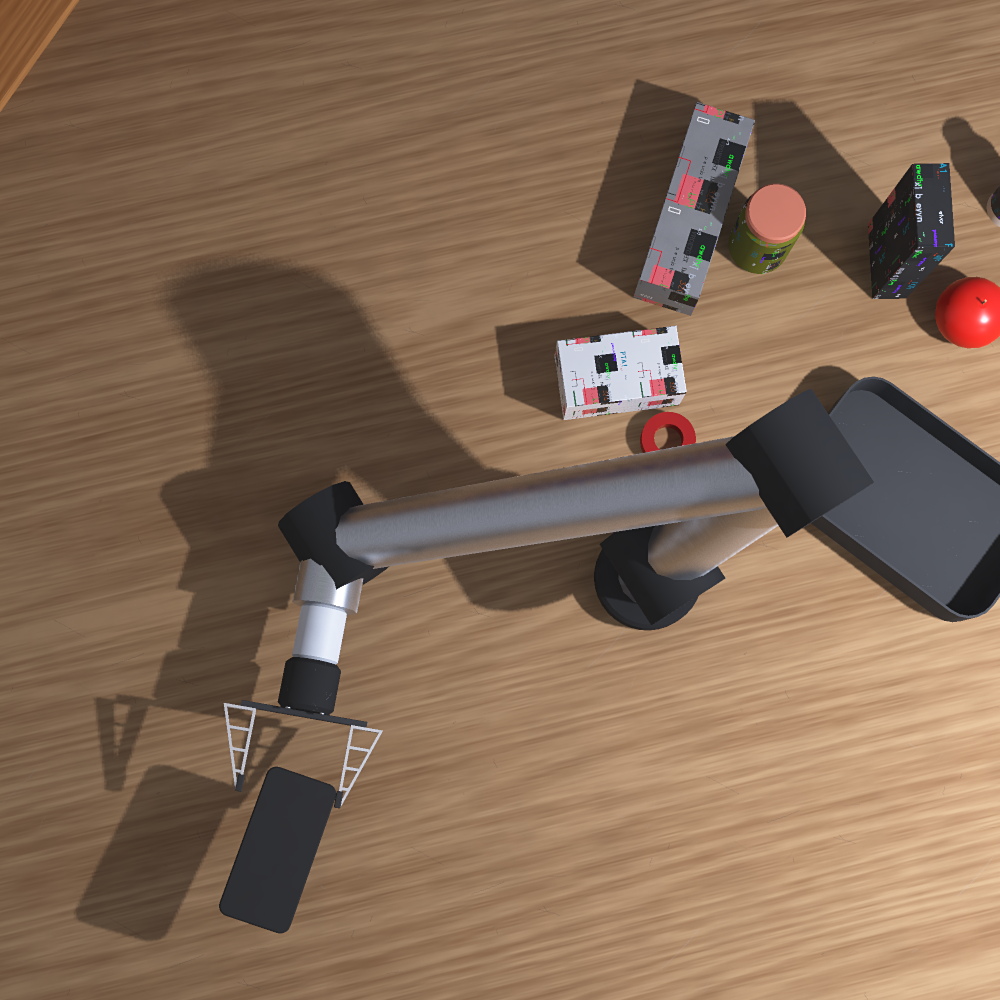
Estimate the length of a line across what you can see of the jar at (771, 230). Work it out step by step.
Actual size ≈ 6.7 cm
Edges: (739, 214), (795, 242)
Apparent size = √((795 − 739)² + (242 − 214)²) = 63 px
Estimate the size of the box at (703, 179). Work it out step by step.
Actual size ≈ 22.2 cm
Edges: (663, 306), (726, 111)
Apparent size = √((726 − 663)² + (306 − 111)²) = 205 px
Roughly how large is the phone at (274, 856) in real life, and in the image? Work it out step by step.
Actual size ≈ 15.1 cm
Edges: (251, 924), (303, 775)
Apparent size = √((303 − 251)² + (924 − 775)²) = 158 px
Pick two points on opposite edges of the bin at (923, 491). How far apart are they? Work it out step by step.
Actual size ≈ 17.4 cm
Edges: (868, 565), (964, 437)
Apparent size = √((964 − 868)² + (565 − 437)²) = 160 px
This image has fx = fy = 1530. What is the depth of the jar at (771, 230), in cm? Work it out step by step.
Distance = focal length × actual size / apparent size = 1530 × 6.7 / 63 = 162.7 cm
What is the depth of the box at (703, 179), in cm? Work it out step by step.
Distance = focal length × actual size / apparent size = 1530 × 22.2 / 205 = 165.7 cm
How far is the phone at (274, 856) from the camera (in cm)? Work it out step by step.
Distance = focal length × actual size / apparent size = 1530 × 15.1 / 158 = 146.2 cm
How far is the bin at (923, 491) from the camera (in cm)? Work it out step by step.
Distance = focal length × actual size / apparent size = 1530 × 17.4 / 160 = 166.4 cm
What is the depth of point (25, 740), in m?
1.632
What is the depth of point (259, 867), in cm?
150.5
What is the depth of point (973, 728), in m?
1.641
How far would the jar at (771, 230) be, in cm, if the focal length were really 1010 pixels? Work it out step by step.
Distance = focal length × actual size / apparent size = 1010 × 6.7 / 63 = 107.4 cm
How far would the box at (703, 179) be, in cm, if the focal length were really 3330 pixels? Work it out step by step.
Distance = focal length × actual size / apparent size = 3330 × 22.2 / 205 = 360.6 cm
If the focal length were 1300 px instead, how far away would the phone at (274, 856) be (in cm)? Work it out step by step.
Distance = focal length × actual size / apparent size = 1300 × 15.1 / 158 = 124.2 cm
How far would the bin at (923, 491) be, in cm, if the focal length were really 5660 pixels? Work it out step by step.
Distance = focal length × actual size / apparent size = 5660 × 17.4 / 160 = 615.5 cm
